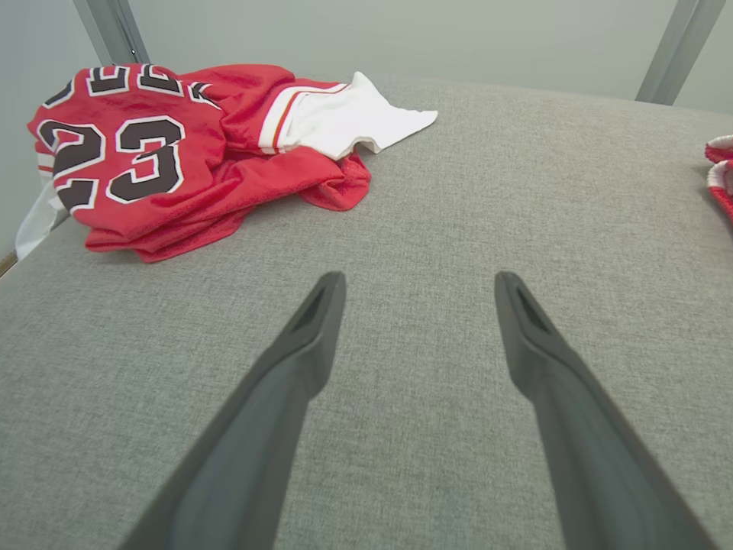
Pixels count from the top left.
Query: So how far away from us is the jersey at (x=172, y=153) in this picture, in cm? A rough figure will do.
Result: 25 centimeters
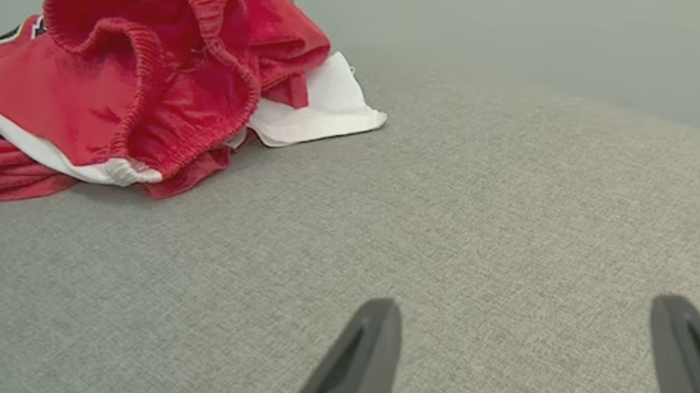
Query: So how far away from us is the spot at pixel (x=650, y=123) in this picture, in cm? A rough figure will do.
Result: 43 centimeters
